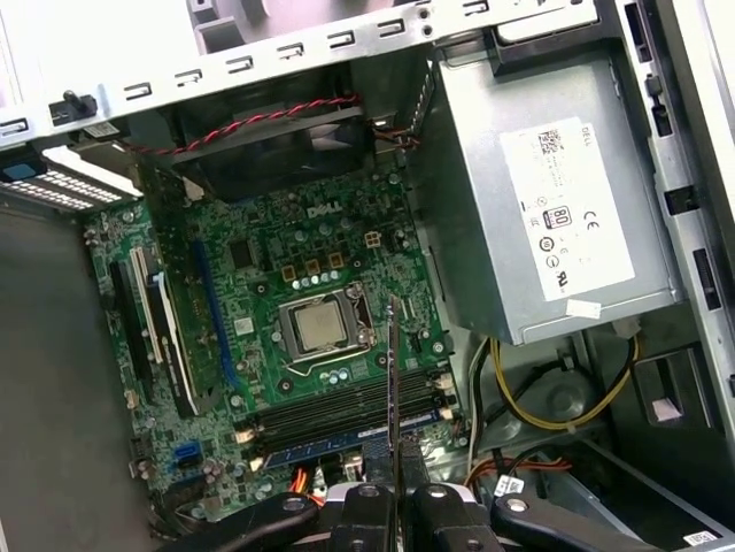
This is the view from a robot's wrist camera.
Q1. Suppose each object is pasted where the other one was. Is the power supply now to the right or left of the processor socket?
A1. left

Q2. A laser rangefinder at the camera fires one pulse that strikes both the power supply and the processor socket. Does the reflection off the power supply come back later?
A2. no

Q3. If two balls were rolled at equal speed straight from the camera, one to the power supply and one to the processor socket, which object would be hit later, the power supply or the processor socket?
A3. the processor socket

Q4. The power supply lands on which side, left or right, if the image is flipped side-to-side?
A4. left

